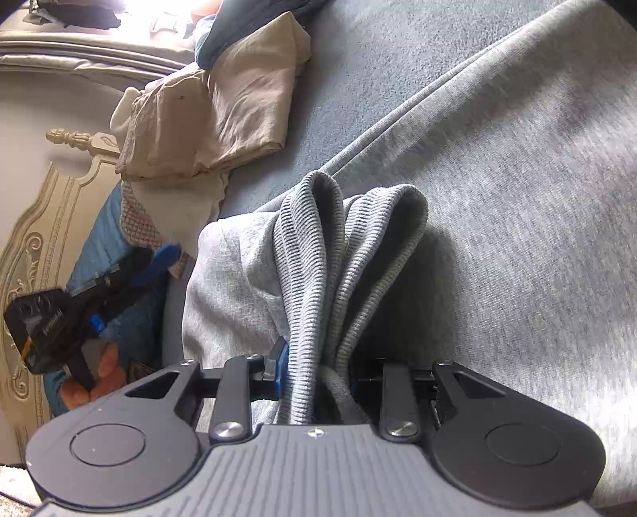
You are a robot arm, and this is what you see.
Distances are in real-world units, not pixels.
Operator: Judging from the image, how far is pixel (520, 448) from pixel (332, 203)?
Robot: About 3.7 inches.
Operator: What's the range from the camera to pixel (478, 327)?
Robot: Somewhere near 4.0 inches.
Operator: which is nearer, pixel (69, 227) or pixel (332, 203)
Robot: Pixel (332, 203) sits closer.
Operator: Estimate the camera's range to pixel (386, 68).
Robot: About 7.1 inches.
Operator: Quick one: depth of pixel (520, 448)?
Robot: That's 1.7 inches.
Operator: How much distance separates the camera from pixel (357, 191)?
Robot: Approximately 6.4 inches.
